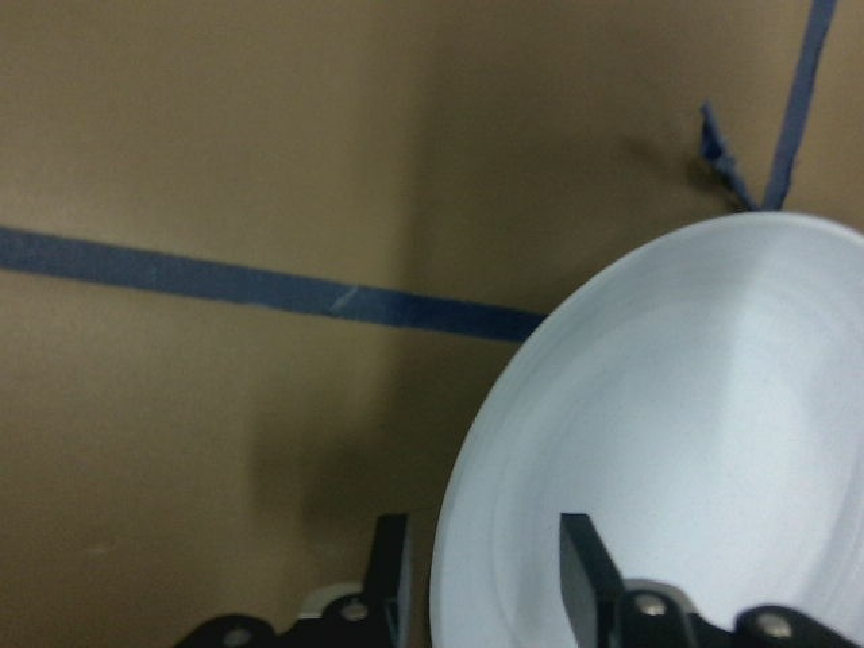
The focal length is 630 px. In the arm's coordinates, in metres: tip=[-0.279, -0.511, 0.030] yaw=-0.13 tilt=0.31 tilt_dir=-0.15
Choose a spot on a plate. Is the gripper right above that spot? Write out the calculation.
Plate: pixel (682, 405)
Spot straight below the gripper: (456, 517)
Error right in the image ~ 0.084 m
Error up in the image ~ 0.023 m
Image right, in the arm's axes = (cos(yaw), sin(yaw)) = (cos(-0.13), sin(-0.13)) = (0.992, -0.130)
Image up, in the arm's axes = (-sin(yaw), cos(yaw)) = (0.130, 0.992)
Move = error right * image right + error up * image up = 0.084 * (0.992, -0.130) + 0.023 * (0.130, 0.992) = (0.086, 0.012) m
New position = tip + move = (-0.279, -0.511) + (0.086, 0.012) = (-0.193, -0.499) m
Length of the move = sqrt(0.086**2 + 0.012**2) = 0.087 m
Lined up (within 0.02 m)? 0.087 >= 0.02, so no
